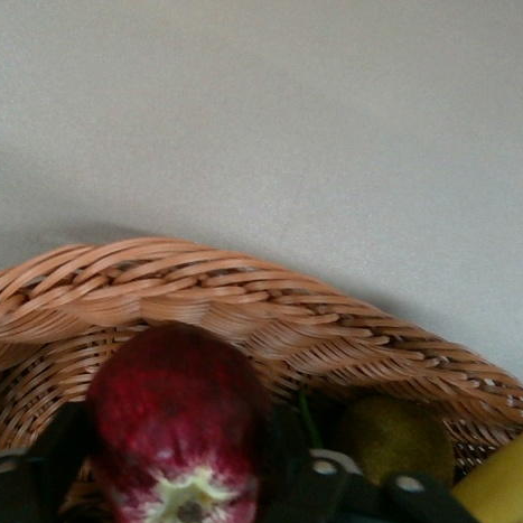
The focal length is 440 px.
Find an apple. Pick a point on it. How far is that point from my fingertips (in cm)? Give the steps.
Where the fingertips would meet: at (177, 437), depth ≈ 16.4 cm
Apple: at (176, 423), depth ≈ 13.2 cm
Forward = object depth − fingertip depth = 13.2 − 16.4 = -3.2 cm
Right of the fingertips ≈ 0.2 cm
Down from the fingertips ≈ -1.7 cm
Distance = √(forward² + right² + down²) = √((-3.2)² + 0.2² + (-1.7)²) = 3.6 cm
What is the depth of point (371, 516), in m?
0.101
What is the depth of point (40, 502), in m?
0.096
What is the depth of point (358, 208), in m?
0.216
